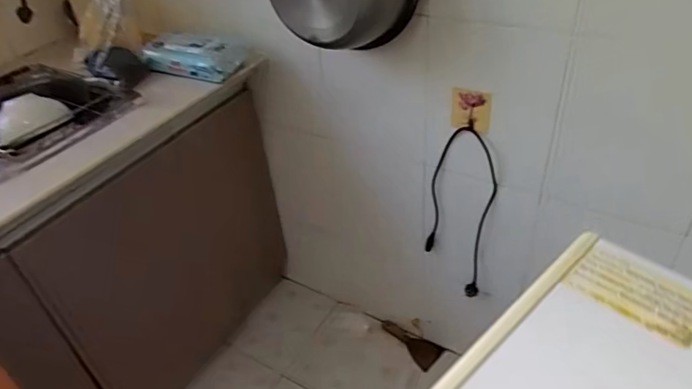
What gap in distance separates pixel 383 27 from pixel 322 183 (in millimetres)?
526

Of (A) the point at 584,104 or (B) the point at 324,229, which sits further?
(B) the point at 324,229

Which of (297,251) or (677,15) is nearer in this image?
(677,15)

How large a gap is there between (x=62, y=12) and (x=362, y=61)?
0.78 meters

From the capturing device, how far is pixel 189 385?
1391mm

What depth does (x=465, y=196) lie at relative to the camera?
109.6 centimetres

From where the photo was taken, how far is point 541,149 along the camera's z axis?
95.5cm

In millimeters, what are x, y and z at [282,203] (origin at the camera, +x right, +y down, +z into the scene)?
(-179, 26, 1452)

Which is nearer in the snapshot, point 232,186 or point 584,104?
point 584,104

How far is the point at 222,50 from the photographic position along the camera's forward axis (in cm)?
106.1

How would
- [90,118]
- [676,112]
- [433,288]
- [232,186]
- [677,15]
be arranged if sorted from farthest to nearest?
[232,186]
[433,288]
[90,118]
[676,112]
[677,15]

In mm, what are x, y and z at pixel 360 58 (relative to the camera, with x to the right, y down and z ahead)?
(30, -276, 1052)

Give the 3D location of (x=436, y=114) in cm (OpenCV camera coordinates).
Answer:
(17.9, -15.8, 101.7)

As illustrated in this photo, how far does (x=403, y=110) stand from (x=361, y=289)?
23.14 inches

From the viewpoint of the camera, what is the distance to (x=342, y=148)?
47.46 inches

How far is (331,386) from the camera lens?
134.1cm

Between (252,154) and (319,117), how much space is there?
27.0 centimetres

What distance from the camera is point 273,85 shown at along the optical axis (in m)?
1.20

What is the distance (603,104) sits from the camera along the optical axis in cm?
85.7

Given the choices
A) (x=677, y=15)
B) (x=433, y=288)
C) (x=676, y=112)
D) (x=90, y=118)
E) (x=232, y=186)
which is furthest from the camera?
(x=232, y=186)

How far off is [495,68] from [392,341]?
83.1 cm

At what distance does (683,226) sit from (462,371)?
0.67 metres

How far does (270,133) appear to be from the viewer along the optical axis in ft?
4.33
